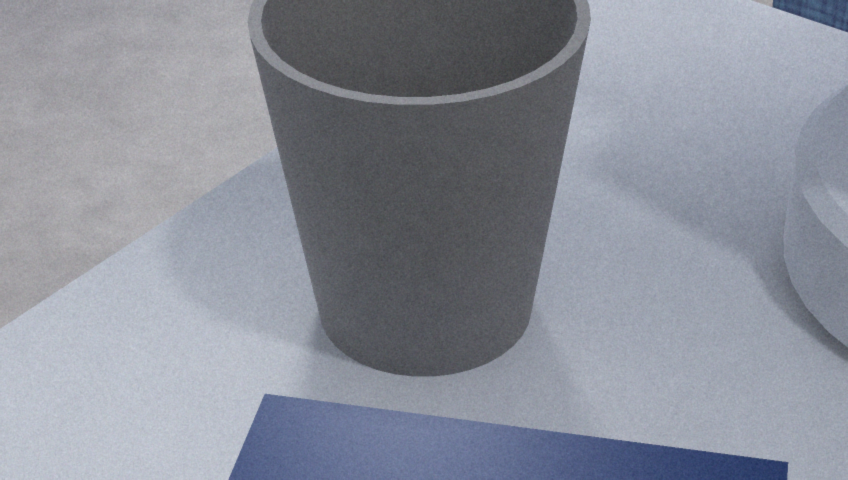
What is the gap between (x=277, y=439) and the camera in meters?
0.331

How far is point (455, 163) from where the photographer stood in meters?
0.367

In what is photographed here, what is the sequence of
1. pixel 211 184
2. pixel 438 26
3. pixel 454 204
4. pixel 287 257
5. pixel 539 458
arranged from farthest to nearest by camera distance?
pixel 211 184 > pixel 287 257 > pixel 438 26 > pixel 454 204 > pixel 539 458

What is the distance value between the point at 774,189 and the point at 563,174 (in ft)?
0.192

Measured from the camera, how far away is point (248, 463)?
1.068 feet

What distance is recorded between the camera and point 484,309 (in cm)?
40.4

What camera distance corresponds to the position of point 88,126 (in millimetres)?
1964

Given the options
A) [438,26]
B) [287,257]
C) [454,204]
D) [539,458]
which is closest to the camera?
[539,458]

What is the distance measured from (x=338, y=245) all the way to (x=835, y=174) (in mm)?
124

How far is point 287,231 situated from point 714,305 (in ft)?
0.379

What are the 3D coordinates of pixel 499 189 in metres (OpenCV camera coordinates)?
(0.017, -0.011, 0.378)

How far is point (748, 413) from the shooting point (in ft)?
1.321

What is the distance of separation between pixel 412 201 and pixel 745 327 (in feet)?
0.337

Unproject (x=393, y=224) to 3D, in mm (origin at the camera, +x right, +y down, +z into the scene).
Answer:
(-7, -3, 380)

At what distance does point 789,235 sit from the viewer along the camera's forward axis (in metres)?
0.436

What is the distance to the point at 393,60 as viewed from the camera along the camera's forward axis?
1.404 ft

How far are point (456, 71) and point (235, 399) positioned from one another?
98 millimetres

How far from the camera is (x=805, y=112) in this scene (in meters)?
0.506

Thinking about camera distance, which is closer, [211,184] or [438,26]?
[438,26]

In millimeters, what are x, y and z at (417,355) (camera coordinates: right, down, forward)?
(-2, 28, 410)

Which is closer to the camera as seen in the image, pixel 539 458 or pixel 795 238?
pixel 539 458

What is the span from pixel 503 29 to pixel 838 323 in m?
0.108
